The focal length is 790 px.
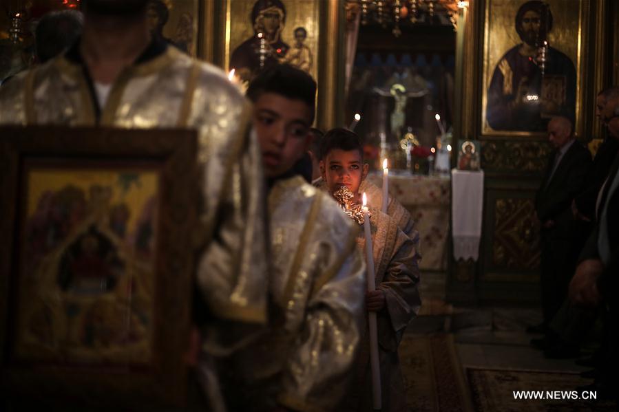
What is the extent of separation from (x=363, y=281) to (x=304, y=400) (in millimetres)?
338

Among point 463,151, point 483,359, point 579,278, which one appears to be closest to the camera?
point 579,278

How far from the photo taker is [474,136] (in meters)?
8.27

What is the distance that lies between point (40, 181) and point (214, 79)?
402 mm

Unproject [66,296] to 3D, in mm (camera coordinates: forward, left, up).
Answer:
(1498, 462, -173)

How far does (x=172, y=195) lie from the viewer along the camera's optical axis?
1467mm

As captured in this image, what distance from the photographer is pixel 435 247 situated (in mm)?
8531

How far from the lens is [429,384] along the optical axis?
5.58m

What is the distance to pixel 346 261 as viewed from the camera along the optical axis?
2.00 m

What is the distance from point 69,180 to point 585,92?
7491 millimetres

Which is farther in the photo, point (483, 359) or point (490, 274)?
point (490, 274)

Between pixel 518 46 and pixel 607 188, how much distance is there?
572cm

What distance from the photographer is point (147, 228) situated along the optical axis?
1.48 m

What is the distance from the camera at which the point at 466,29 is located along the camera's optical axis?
826cm

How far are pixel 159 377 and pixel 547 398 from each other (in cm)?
422

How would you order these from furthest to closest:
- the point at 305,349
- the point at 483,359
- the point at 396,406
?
the point at 483,359, the point at 396,406, the point at 305,349

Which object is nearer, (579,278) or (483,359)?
(579,278)

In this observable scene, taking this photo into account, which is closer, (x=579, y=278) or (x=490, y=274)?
(x=579, y=278)

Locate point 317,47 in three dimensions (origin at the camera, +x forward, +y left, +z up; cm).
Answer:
(842, -9, 169)

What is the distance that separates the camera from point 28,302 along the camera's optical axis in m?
1.50

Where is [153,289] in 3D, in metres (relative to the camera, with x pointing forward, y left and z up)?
(1.47, 0.29, -0.16)

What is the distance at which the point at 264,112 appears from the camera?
6.65 feet

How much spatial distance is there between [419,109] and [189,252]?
1246cm
